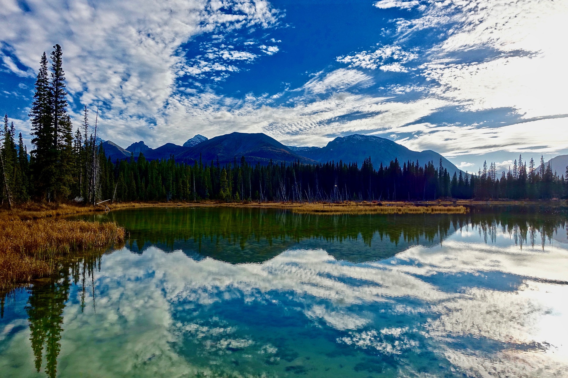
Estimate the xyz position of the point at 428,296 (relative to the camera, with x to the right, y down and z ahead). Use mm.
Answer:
(5736, 4280, 11664)

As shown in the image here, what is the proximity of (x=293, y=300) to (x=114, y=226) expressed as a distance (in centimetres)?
2019

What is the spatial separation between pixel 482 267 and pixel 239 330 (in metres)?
14.5

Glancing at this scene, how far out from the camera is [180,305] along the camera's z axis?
10.6m

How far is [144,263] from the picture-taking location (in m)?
16.8

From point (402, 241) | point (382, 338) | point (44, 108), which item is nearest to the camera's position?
point (382, 338)

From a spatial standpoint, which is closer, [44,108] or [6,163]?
[44,108]

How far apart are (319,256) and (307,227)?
622 inches

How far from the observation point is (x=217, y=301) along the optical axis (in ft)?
36.5

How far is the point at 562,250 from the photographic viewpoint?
800 inches

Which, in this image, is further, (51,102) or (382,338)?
(51,102)

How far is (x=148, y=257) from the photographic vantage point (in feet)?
59.8

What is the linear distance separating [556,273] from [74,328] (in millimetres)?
20614

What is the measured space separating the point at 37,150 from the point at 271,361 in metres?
46.6

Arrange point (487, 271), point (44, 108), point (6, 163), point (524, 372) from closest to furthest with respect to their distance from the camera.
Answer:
point (524, 372) < point (487, 271) < point (44, 108) < point (6, 163)

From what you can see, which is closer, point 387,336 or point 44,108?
point 387,336

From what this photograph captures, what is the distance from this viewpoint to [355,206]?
2665 inches

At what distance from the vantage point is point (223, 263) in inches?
664

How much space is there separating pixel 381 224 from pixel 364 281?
24.1 meters

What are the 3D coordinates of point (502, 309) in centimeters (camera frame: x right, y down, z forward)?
(767, 424, 1034)

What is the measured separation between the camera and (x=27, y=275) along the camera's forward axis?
43.0ft

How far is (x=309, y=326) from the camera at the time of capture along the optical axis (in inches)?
356

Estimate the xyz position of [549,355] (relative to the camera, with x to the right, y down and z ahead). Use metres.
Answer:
(6.71, 4.21, 7.41)
